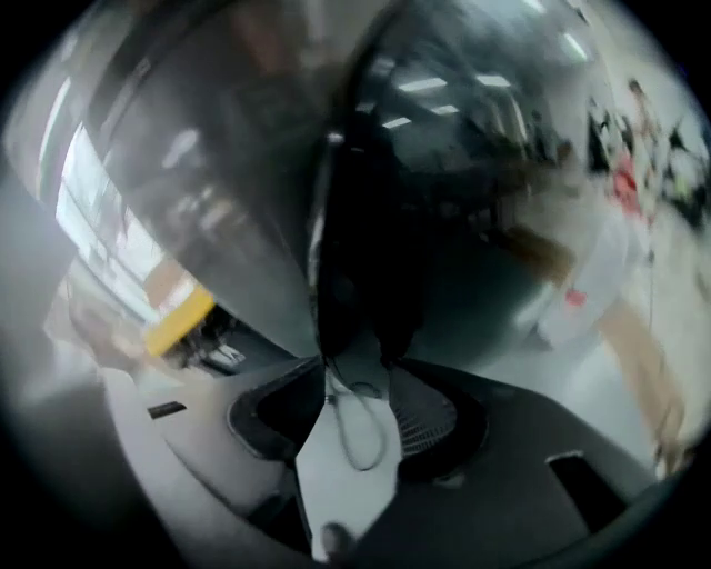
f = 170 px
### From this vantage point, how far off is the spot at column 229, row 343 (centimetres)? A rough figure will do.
37 centimetres.

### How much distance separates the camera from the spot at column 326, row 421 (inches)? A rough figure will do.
20 inches.

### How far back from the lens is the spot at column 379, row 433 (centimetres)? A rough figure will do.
44 centimetres.

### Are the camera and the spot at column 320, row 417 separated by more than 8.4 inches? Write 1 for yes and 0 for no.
1

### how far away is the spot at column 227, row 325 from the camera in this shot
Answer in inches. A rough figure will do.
13 inches.

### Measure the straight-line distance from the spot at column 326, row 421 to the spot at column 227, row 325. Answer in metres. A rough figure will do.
0.50 metres.

